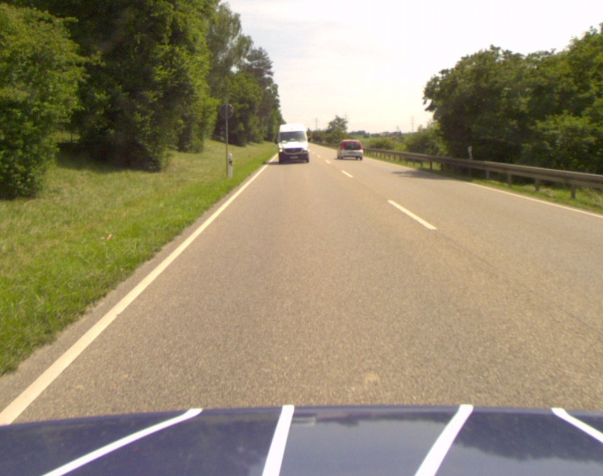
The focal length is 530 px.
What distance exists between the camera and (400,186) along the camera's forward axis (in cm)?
1798

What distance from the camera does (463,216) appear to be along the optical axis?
36.3ft

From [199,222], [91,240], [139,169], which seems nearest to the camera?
[91,240]

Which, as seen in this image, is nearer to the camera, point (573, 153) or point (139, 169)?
point (573, 153)

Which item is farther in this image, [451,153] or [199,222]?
[451,153]

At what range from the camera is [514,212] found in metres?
12.1

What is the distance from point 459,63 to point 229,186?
472 inches

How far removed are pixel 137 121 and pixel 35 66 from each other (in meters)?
7.98

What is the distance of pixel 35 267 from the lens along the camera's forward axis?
7454 mm

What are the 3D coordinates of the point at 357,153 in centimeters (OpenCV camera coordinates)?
(373, -577, 3535)

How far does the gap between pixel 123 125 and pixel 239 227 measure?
46.6 feet

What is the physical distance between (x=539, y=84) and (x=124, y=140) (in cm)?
1736

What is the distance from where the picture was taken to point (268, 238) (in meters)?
8.95

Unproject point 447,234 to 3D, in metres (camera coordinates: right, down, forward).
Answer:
(2.45, -0.11, 9.08)

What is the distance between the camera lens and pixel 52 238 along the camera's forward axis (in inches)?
394

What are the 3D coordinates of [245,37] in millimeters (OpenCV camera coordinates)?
(-5746, -20357, 50797)

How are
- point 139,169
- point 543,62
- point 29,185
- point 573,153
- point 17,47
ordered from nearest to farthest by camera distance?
point 17,47, point 29,185, point 573,153, point 543,62, point 139,169

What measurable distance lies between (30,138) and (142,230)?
5588mm

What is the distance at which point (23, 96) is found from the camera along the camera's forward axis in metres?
12.3

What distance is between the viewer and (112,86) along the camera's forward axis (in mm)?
23138

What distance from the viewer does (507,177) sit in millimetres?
20340

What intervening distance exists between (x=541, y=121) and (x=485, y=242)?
13.7 meters

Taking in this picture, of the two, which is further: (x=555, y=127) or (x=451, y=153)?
(x=451, y=153)
